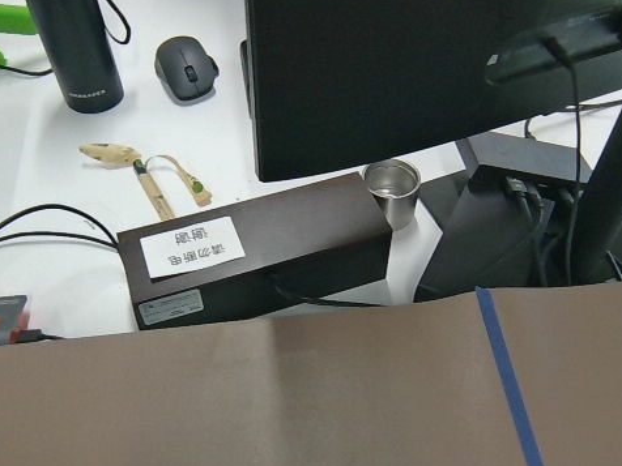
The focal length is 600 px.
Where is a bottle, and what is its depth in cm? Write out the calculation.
Pixel: (67, 17)
Edge pixels: (48, 56), (106, 37)
Apparent span = sqrt((106 - 48)**2 + (56 - 37)**2) = 61 px
Real span ~ 6.8 cm
Distance from the camera = focal length * real span / apparent span = 600 * 6.8 / 61 = 66.9 cm
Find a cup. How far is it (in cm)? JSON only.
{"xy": [392, 180], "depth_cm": 59.4}
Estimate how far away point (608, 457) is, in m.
0.367
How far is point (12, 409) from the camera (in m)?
0.389
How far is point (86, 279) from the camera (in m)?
0.580
